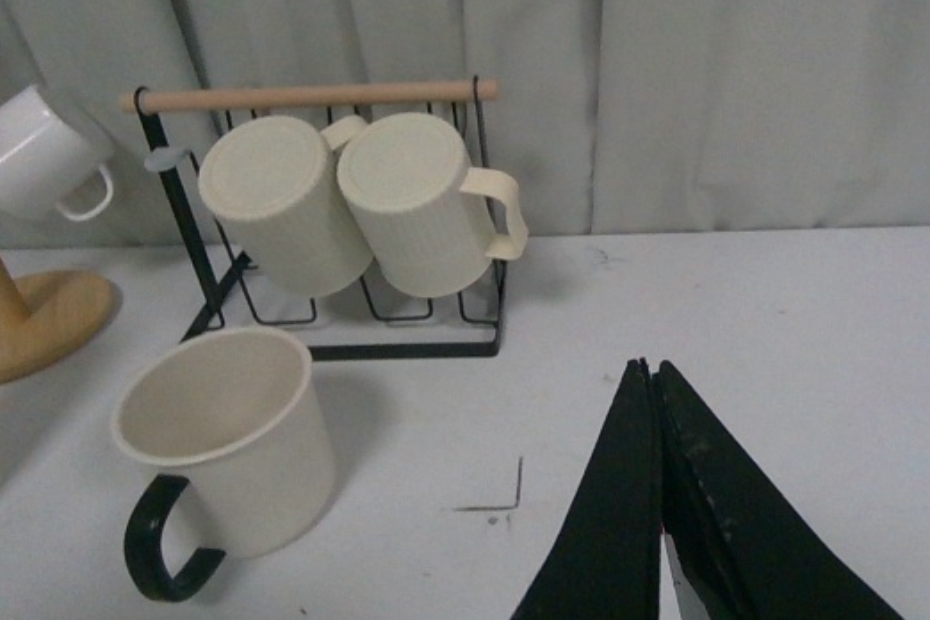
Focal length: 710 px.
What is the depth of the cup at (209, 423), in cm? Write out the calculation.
True size ~ 11.3 cm
Edge pixels: (191, 341), (240, 556)
Size in the image = sqrt((240 - 191)**2 + (556 - 341)**2) = 221 px
Distance = focal length * true size / size in the image = 710 * 11.3 / 221 = 36.3 cm
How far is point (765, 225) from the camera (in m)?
0.61
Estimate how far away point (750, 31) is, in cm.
49.0
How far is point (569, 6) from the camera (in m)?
0.48
